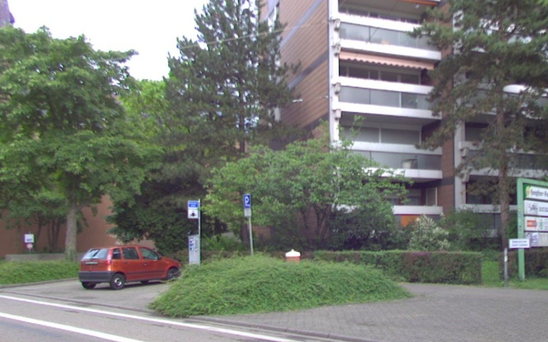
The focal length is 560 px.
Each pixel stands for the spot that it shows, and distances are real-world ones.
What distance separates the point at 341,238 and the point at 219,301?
401 inches

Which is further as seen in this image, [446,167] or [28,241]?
[28,241]

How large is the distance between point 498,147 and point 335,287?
10.8m

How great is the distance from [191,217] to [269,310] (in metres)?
13.4

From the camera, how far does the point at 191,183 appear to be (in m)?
30.7

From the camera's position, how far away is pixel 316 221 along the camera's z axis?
26.4 metres

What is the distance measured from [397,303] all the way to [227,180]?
1107 centimetres

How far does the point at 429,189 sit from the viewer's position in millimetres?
26866

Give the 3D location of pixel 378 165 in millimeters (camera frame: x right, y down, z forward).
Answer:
(4019, -233, 21407)

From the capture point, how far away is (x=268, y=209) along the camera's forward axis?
2062 cm

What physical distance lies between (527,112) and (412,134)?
667cm

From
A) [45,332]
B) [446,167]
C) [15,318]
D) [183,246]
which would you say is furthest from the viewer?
[183,246]

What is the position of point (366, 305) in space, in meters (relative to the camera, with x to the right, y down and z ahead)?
(2.07, 2.91, 12.18)

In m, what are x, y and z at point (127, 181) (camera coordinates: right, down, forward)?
(-6.61, 0.51, 26.52)

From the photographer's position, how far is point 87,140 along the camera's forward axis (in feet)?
75.9

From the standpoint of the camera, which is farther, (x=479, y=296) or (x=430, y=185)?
(x=430, y=185)

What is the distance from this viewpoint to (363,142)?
2719 cm

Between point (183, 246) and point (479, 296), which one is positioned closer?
point (479, 296)

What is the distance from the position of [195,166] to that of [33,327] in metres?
15.1

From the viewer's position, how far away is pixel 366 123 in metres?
27.1

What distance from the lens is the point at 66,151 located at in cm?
2336

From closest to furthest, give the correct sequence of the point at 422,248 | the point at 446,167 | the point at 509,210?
the point at 422,248, the point at 509,210, the point at 446,167

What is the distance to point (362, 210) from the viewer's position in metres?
22.6
